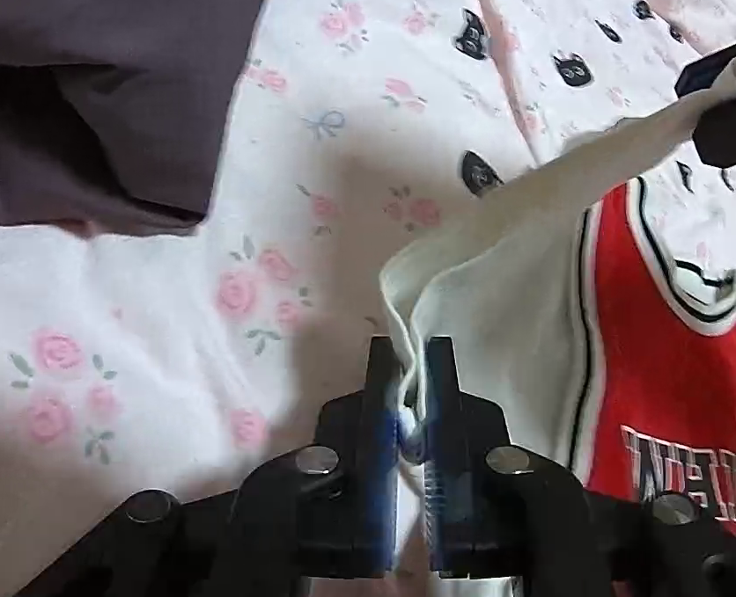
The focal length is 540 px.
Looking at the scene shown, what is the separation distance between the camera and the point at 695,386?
0.235 metres

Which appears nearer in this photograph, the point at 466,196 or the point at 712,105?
the point at 712,105

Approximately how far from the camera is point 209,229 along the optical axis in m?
0.137

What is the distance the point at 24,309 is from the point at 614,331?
0.689 feet

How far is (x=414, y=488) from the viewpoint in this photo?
0.137 metres

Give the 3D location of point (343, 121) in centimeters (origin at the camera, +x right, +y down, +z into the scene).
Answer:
(-0.9, -6.4, 18.9)

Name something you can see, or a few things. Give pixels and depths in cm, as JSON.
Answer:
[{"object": "red jersey", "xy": [673, 327], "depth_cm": 24.4}]

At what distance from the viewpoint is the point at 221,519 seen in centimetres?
7.6

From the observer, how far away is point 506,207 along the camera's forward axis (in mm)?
136

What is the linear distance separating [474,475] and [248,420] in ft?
0.194

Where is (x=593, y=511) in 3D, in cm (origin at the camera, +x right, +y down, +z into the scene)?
(3.3, 3.3, 7.2)

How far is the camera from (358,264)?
0.539 ft

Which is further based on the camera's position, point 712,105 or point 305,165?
point 305,165

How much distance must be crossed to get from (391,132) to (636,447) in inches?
6.15

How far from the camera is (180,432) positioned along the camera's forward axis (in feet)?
0.371

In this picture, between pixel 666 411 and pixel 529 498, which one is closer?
pixel 529 498

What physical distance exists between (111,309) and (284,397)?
46 mm

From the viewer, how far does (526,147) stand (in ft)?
0.812
